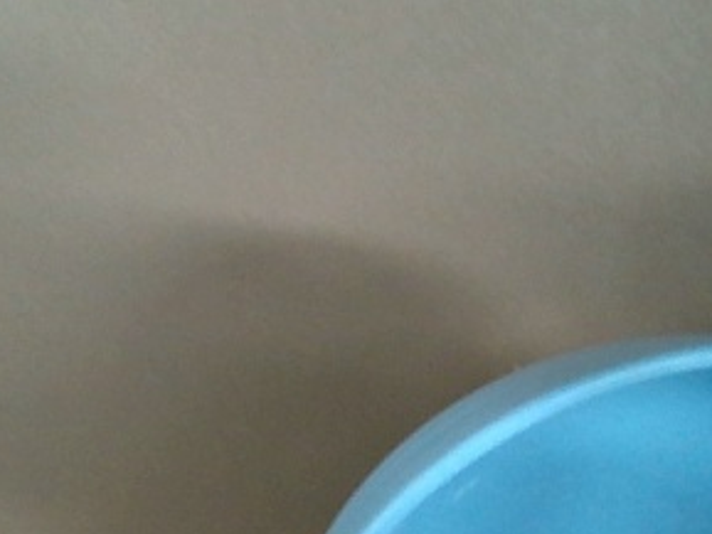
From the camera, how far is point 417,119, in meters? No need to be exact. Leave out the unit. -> 0.26
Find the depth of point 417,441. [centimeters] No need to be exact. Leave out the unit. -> 16
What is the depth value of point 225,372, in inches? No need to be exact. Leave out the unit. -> 11
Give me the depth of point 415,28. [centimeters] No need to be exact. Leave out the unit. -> 26
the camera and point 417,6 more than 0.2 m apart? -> yep
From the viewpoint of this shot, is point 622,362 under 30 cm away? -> yep
